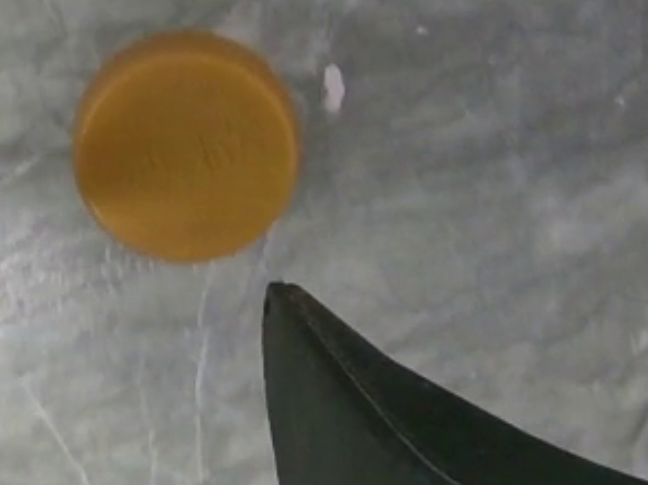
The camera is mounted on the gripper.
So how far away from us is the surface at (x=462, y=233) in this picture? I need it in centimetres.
18.7
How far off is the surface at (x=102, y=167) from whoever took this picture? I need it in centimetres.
15.9
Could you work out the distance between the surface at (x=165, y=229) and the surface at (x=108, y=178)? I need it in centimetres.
1.3
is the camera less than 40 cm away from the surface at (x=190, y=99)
yes
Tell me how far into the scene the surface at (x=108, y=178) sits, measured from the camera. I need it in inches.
6.3
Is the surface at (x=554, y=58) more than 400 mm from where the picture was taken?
no
